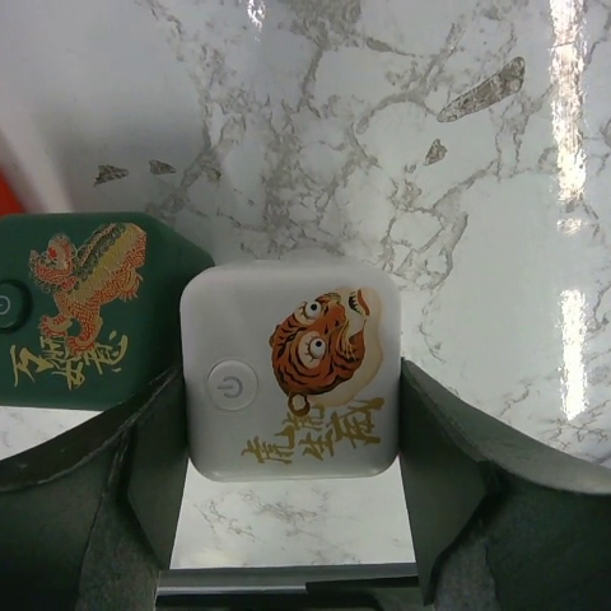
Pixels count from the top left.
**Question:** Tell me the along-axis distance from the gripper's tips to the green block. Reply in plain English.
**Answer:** It's 1.1 centimeters.

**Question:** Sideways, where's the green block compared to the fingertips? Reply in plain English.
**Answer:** I'd say 5.9 centimeters left.

